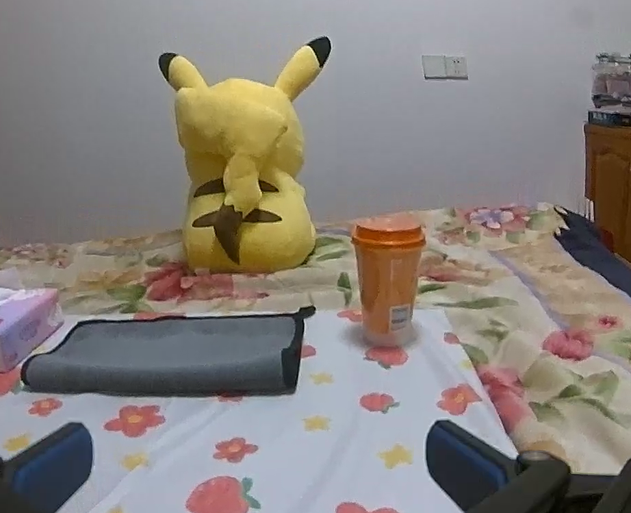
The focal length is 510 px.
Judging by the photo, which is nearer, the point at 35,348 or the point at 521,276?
the point at 35,348

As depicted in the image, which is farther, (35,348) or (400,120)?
(400,120)

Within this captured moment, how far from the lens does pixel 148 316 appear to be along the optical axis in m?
0.66

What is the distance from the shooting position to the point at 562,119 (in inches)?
70.36

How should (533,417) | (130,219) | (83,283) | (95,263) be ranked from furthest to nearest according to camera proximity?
(130,219) > (95,263) > (83,283) > (533,417)

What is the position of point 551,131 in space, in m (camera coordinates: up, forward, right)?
(0.506, 1.805, 0.932)

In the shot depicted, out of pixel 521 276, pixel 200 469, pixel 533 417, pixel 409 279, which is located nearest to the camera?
pixel 200 469

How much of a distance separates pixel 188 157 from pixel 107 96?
1.12 meters

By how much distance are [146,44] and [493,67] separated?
1297mm

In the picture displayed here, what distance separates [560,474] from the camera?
3.12 inches

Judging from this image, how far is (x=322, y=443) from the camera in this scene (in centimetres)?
39.2

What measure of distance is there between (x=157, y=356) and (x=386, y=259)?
0.27 m

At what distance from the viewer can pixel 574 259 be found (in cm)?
89.7

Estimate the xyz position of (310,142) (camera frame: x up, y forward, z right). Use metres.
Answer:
(0.422, 1.840, -0.014)

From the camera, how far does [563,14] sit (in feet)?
5.47

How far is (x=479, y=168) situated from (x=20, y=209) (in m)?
1.88

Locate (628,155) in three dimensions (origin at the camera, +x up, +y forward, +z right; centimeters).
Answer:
(37.3, 149.6, 109.1)

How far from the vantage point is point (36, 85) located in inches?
68.77

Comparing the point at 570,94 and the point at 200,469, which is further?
the point at 570,94

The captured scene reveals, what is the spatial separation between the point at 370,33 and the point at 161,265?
123.0 cm

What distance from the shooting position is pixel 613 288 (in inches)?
28.91

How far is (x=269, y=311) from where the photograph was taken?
727 mm

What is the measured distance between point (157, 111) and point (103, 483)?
1.69 m
